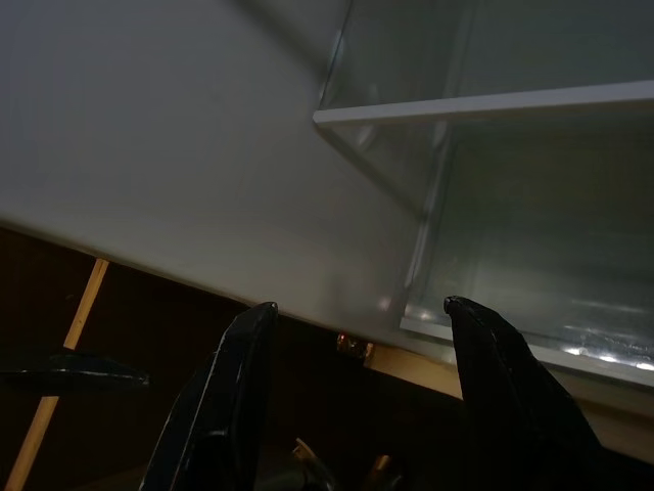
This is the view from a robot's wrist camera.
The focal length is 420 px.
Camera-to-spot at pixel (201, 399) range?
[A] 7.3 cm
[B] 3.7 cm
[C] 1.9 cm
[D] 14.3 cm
A
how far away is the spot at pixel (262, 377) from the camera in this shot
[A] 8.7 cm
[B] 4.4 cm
A
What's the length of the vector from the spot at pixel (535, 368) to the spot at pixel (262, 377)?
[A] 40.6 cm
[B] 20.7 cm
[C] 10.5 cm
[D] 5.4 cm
D
